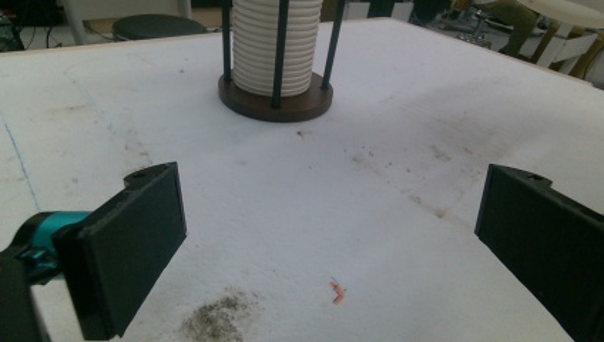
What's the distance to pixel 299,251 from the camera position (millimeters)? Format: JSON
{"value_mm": 161}
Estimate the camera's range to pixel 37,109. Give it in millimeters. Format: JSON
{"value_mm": 230}
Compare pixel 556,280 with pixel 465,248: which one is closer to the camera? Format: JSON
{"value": "pixel 556,280"}
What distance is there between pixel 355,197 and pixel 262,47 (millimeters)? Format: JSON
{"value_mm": 139}
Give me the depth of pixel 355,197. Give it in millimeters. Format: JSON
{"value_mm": 200}
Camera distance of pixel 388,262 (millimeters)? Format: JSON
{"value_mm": 163}
